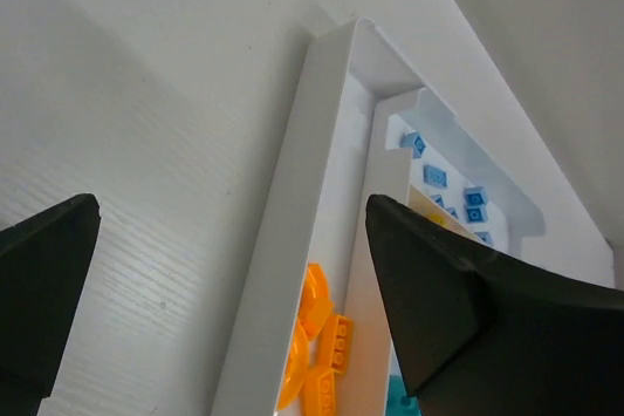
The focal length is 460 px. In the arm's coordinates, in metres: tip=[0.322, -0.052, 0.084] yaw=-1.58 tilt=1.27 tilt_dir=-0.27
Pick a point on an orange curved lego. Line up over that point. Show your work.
Orange curved lego: pixel (319, 400)
Where the gripper would land: (126, 228)
Error right in the picture: about 0.114 m
Error up in the picture: about -0.086 m
Picture right, in the arm's axes = (cos(yaw), sin(yaw)) = (cos(-1.58), sin(-1.58)) = (-0.009, -1.000)
Picture up, in the arm's axes = (-sin(yaw), cos(yaw)) = (1.000, -0.009)
Move = error right * picture right + error up * picture up = 0.114 * (-0.009, -1.000) + (-0.086) * (1.000, -0.009) = (-0.087, -0.113) m
Goal = tip + move = (0.322, -0.052) + (-0.087, -0.113) = (0.235, -0.165) m
Distance to move = sqrt((-0.087)^2 + (-0.113)^2) = 0.143 m
Lined up to begin with (within 0.02 m)? 0.143 >= 0.02, so no
